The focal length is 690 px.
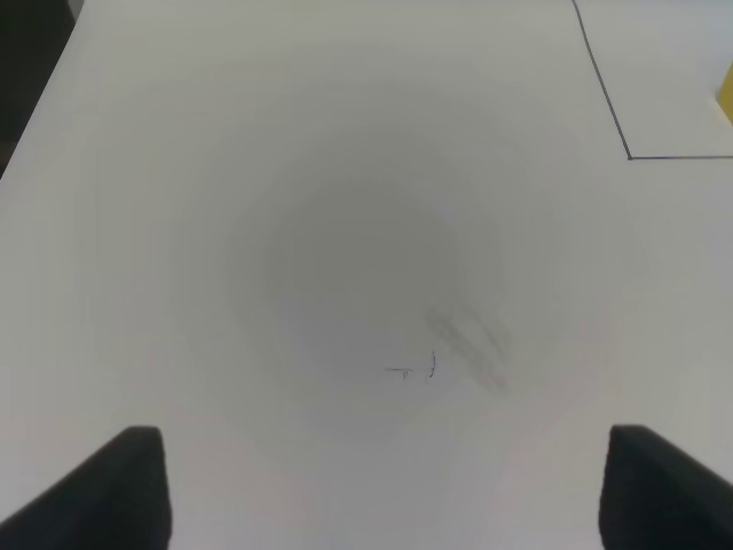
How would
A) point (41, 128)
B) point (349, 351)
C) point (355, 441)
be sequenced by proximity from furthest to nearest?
point (41, 128), point (349, 351), point (355, 441)

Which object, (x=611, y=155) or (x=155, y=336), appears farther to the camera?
(x=611, y=155)

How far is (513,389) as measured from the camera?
1.304 ft

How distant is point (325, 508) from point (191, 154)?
0.939ft

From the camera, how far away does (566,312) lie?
429 mm

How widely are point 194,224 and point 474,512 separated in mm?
263

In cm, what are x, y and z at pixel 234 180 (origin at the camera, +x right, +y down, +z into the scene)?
(-9.4, -6.5, 50.3)

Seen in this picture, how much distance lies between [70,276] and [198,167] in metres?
0.120

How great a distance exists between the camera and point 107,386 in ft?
1.318

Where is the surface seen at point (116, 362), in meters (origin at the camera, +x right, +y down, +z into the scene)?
(-0.146, 0.054, 0.412)

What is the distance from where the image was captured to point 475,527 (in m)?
0.350

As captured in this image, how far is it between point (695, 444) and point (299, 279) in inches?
9.70

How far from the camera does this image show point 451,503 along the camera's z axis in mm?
358

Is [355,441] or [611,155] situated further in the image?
[611,155]

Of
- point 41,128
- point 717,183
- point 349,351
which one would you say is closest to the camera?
point 349,351

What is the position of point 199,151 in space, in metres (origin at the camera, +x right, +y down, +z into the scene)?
(-0.124, -0.089, 0.522)

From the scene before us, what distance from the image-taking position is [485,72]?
0.576 metres

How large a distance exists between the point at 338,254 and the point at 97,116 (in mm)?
238

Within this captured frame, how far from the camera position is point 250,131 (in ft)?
1.758

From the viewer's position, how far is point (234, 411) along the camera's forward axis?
39.1 centimetres

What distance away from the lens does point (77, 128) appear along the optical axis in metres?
0.540

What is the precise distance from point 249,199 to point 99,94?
0.580ft

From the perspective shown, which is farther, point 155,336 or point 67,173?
point 67,173
